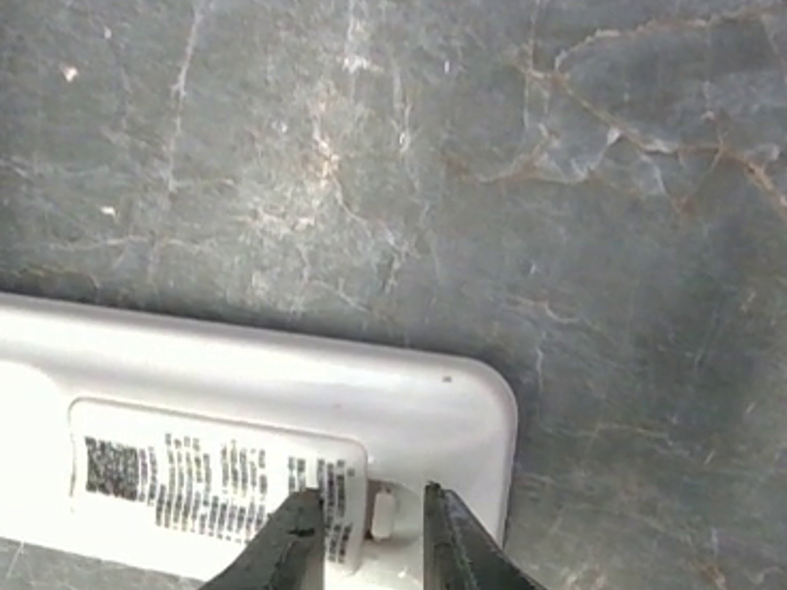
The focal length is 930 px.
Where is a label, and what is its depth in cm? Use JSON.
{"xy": [199, 475], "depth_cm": 16.5}
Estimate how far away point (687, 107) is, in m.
0.146
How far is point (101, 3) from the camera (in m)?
0.168
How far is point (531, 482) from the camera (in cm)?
17.0
